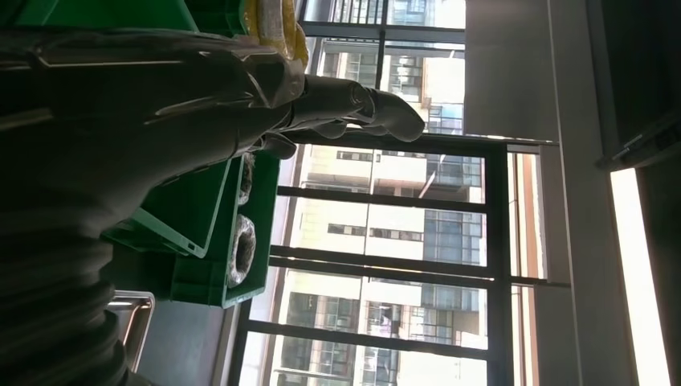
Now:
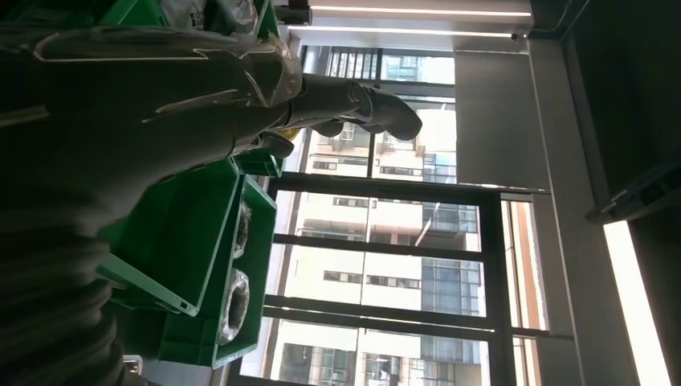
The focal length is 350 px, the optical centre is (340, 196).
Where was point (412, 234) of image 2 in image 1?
[415, 188]
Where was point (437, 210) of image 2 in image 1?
[441, 163]
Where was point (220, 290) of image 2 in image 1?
[226, 235]
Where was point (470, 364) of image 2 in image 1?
[468, 311]
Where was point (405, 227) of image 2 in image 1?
[408, 181]
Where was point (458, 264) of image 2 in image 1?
[461, 218]
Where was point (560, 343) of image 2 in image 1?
[557, 291]
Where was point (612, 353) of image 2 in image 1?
[607, 300]
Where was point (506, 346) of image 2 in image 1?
[504, 293]
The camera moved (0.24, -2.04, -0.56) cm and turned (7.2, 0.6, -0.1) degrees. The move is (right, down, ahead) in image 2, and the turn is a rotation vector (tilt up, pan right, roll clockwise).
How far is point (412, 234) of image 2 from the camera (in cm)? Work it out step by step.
Match in image 1: (415, 188)
Lens distortion: small
Without the rotation = (415, 188) rotated by (-7.2, -0.6, 0.1) degrees = (412, 232)
Parallax in y = 232 - 234 = -2 px, too small to triangulate
Depth by eye ≈ 207.8 cm
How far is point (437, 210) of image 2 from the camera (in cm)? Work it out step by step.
Match in image 1: (441, 163)
Lens distortion: small
Without the rotation = (441, 163) rotated by (-7.2, -0.6, 0.1) degrees = (437, 207)
Parallax in y = 207 - 210 = -3 px, too small to triangulate
Depth by eye ≈ 211.0 cm
